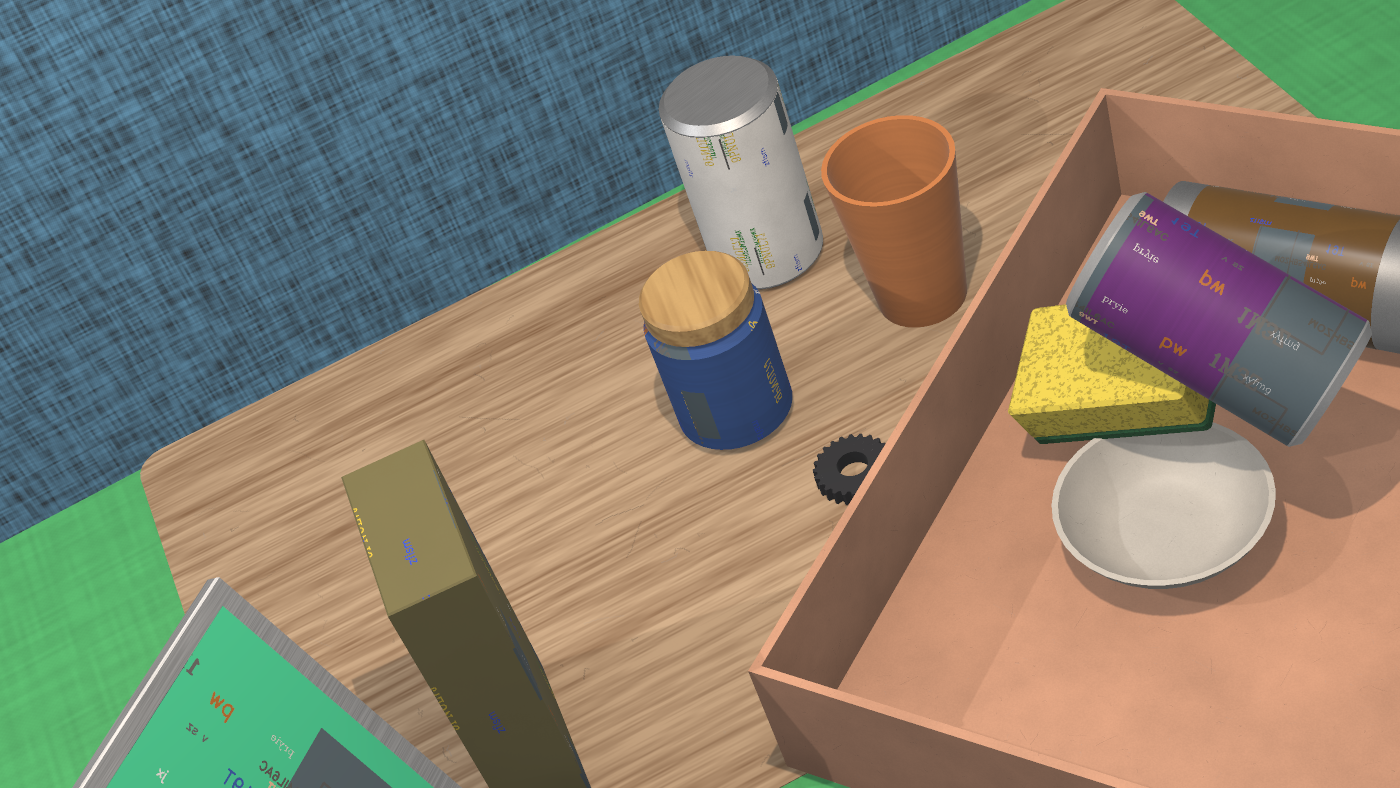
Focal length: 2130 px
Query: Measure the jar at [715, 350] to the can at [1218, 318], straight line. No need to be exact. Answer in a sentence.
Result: My estimate is 26 centimeters.
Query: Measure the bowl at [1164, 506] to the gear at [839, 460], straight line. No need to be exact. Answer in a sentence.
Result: My estimate is 17 centimeters.
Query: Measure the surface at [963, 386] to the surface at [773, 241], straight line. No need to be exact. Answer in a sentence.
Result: My estimate is 17 centimeters.
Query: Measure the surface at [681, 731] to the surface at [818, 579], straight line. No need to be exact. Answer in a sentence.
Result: My estimate is 11 centimeters.
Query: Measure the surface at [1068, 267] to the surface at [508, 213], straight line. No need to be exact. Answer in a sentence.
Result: My estimate is 52 centimeters.
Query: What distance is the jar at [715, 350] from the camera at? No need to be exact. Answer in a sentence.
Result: That's 107 centimeters.
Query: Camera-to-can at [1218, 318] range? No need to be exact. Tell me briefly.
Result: 93 centimeters.
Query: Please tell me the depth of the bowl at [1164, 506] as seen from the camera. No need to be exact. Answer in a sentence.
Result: I'd say 102 centimeters.
